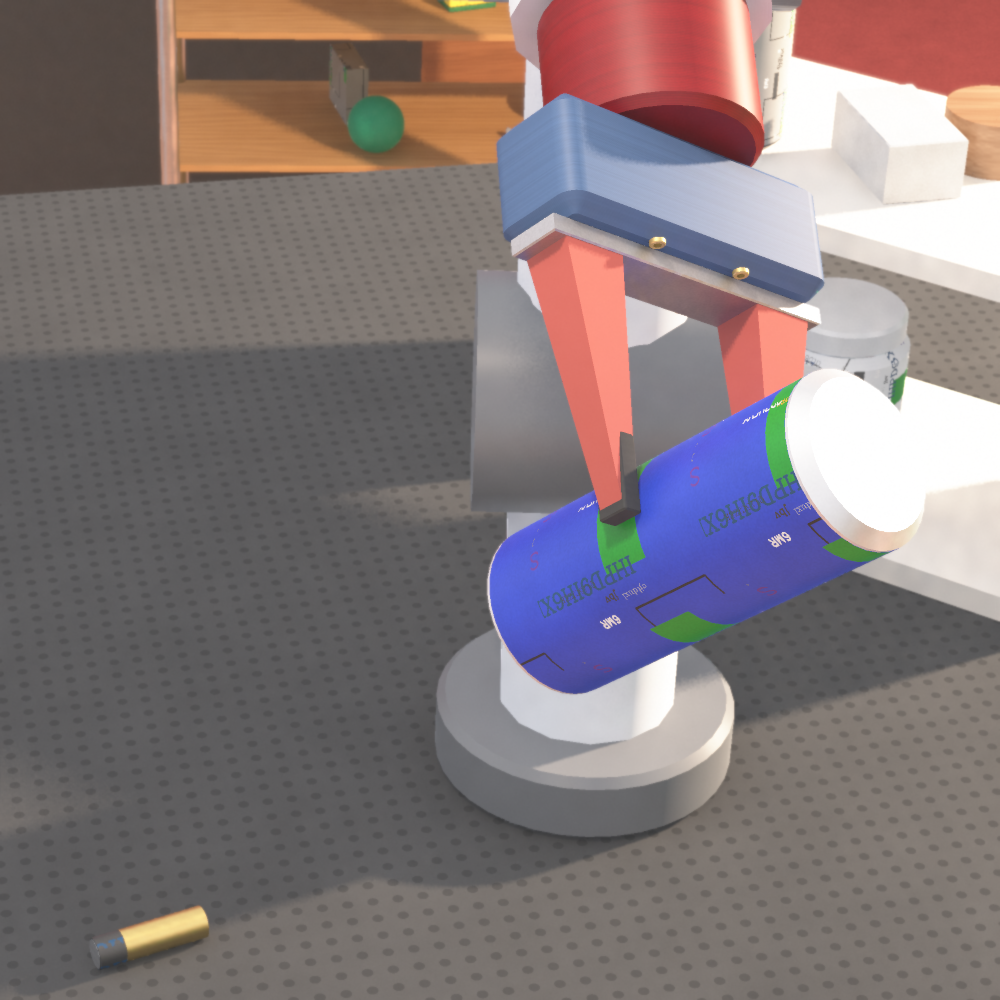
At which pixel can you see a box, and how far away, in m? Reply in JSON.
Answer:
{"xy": [899, 144], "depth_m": 1.370}

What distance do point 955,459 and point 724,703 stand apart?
310 millimetres

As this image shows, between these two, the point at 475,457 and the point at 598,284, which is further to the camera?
the point at 475,457

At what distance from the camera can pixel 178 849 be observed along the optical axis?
122.8 cm

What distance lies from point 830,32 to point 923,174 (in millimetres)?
3139

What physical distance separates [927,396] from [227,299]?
438 mm

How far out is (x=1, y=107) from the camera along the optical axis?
11.758 ft

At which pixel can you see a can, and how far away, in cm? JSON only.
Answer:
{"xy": [711, 534], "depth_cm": 73.7}

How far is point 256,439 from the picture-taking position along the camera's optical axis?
154.3 cm

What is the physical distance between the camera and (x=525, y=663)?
2.618 feet

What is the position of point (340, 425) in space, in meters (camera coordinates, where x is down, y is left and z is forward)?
(-0.043, 0.092, 1.560)

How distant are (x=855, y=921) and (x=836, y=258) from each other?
0.666 m

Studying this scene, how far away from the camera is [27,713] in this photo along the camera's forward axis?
1.312 metres

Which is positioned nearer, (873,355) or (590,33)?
(590,33)

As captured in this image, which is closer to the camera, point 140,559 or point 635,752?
point 635,752

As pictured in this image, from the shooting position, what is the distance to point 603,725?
1.245 meters

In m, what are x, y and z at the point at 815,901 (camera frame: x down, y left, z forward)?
(0.180, -0.142, 1.214)

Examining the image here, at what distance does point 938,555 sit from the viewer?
1.438 meters

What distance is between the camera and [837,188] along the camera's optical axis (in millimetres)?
1401
